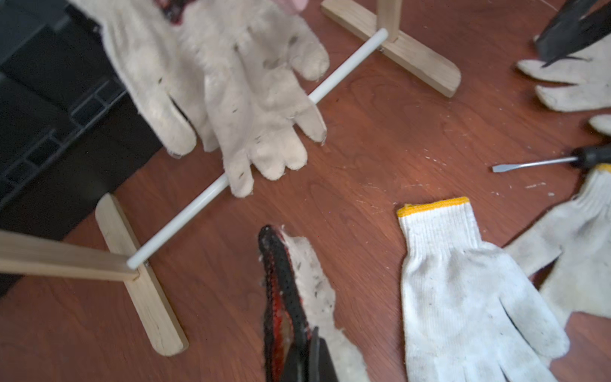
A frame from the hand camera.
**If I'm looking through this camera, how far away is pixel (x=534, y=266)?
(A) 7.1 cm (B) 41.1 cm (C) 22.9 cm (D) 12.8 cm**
(C) 22.9 cm

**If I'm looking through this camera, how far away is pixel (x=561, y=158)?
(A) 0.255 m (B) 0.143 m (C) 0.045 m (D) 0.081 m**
(A) 0.255 m

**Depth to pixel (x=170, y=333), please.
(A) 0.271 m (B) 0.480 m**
(A) 0.271 m

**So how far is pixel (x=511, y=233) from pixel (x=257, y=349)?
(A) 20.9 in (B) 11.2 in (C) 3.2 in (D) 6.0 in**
(B) 11.2 in

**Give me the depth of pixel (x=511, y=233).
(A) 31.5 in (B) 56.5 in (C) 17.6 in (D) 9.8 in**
(D) 9.8 in

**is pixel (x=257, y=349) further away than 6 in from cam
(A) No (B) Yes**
(B) Yes

